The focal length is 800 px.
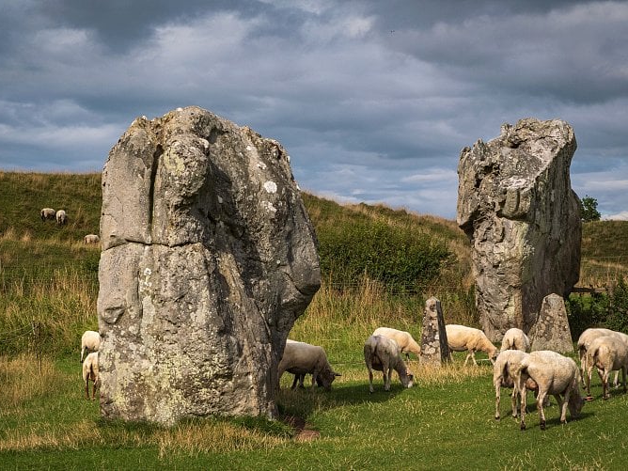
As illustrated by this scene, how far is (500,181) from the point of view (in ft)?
91.8

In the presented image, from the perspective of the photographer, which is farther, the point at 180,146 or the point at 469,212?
the point at 469,212

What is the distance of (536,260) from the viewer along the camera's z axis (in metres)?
27.8

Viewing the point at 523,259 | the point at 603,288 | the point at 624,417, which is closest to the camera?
the point at 624,417

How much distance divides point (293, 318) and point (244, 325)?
2.15 metres

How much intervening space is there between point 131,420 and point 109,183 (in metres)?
4.26

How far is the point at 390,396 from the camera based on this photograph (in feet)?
57.6

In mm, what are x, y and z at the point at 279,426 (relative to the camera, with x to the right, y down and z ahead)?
(-590, 3281, 13700)

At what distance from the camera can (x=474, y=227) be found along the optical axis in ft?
95.0

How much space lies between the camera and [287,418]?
14910 millimetres

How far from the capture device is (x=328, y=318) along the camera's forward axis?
98.3 feet

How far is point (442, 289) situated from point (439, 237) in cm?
2258

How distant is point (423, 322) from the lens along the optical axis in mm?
21870

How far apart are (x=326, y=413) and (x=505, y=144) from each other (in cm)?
1672

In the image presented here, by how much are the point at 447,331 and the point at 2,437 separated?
1294cm

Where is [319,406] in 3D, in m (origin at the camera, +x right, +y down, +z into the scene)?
(0.11, 3.51, 16.36)

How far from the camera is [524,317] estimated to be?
2706 cm

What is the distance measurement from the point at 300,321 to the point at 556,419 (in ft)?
54.2

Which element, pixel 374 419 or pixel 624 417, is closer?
pixel 624 417

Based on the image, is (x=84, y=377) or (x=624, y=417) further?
(x=84, y=377)

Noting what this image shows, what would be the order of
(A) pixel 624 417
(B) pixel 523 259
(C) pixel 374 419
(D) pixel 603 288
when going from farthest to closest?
(D) pixel 603 288, (B) pixel 523 259, (C) pixel 374 419, (A) pixel 624 417

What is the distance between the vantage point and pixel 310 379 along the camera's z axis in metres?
21.9

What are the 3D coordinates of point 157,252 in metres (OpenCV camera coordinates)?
(-2.72, 0.29, 13.89)
